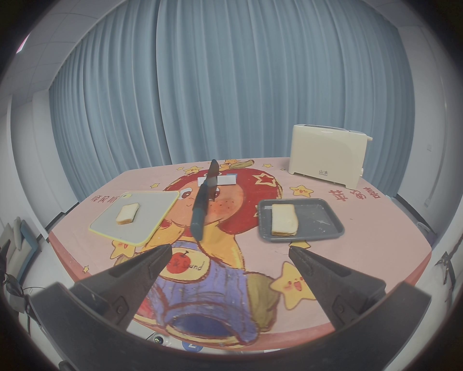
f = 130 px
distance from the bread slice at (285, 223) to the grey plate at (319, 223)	74 mm.
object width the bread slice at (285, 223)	48 mm.
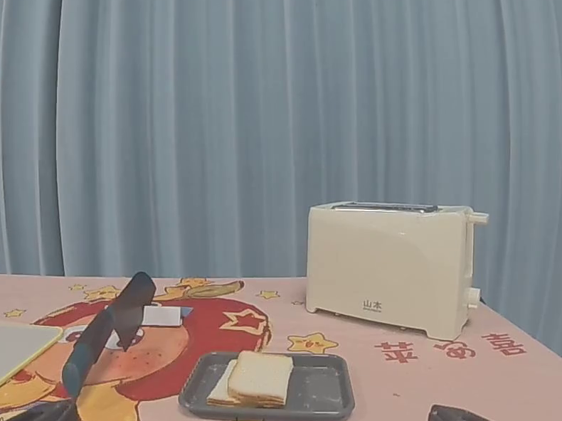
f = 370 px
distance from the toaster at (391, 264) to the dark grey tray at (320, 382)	185 mm.
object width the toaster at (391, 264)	160 mm.
